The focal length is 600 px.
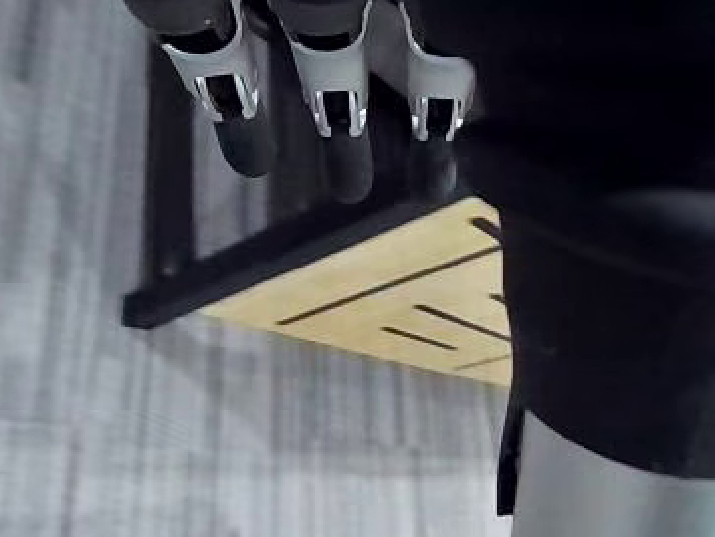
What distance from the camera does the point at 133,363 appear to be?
2.437ft

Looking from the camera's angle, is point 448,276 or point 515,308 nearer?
point 515,308

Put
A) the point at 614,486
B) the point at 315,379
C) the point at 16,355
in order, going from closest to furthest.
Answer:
the point at 614,486, the point at 16,355, the point at 315,379

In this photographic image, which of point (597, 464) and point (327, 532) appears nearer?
point (597, 464)

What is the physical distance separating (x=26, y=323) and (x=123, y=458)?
0.571 ft

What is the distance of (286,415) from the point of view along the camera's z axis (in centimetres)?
87.7

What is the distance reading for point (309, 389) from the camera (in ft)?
3.024

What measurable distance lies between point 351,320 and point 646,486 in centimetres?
77.1

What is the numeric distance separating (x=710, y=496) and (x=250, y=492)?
2.637 feet

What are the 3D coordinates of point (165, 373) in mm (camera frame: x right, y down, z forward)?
(-225, 127, 765)

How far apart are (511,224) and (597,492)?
1.35 inches

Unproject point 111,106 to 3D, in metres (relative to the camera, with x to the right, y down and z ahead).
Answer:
(-0.303, -0.204, 0.819)

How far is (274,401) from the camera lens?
0.870 meters

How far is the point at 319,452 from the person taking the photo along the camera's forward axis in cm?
90.1

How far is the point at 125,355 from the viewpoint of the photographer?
74.0 centimetres

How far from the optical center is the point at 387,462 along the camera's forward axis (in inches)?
39.41

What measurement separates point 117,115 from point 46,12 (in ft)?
0.443

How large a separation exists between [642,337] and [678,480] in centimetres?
2.0

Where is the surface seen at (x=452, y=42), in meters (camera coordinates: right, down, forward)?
(0.010, -0.024, 0.064)

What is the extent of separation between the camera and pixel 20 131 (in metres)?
0.729

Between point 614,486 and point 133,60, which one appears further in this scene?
point 133,60

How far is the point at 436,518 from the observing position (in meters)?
1.055

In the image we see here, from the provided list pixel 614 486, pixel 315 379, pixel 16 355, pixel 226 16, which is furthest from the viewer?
pixel 315 379
